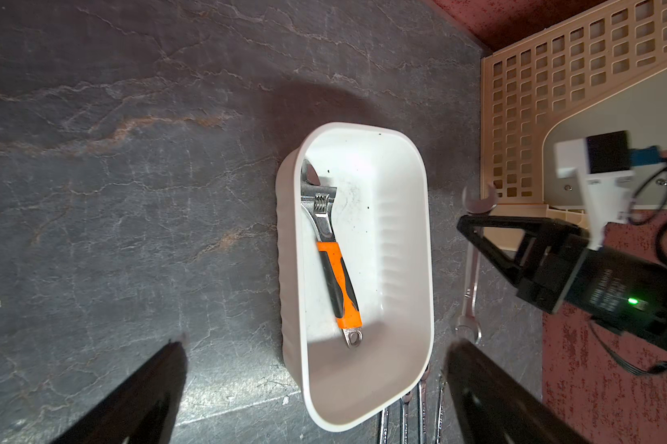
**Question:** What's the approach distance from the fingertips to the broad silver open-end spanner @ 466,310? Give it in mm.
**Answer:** approx. 252 mm

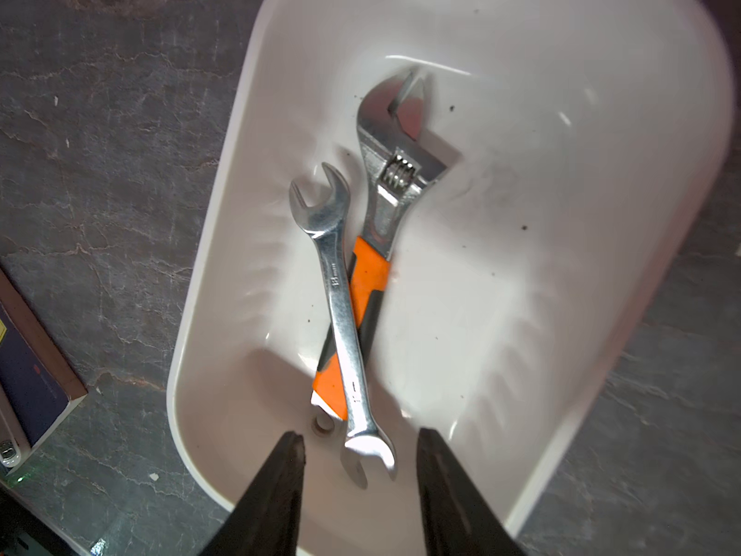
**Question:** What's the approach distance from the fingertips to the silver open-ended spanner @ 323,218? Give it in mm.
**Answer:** approx. 106 mm

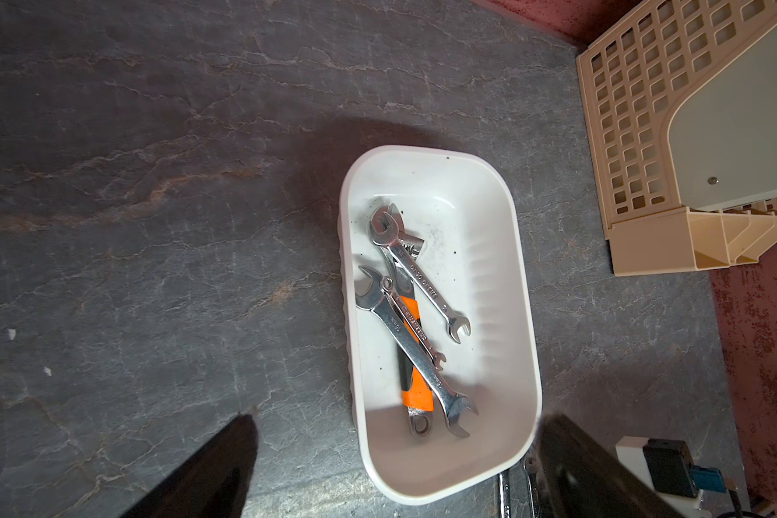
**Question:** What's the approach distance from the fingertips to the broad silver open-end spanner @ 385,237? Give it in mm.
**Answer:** approx. 185 mm

